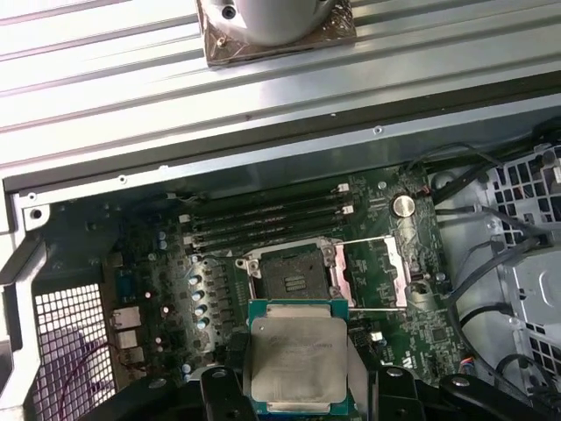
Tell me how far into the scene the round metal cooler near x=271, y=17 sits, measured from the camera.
12.6 inches

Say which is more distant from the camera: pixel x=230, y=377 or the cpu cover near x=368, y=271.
the cpu cover near x=368, y=271

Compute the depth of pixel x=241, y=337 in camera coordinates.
6.0 inches

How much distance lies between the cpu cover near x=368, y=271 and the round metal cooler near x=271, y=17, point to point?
10.0 inches

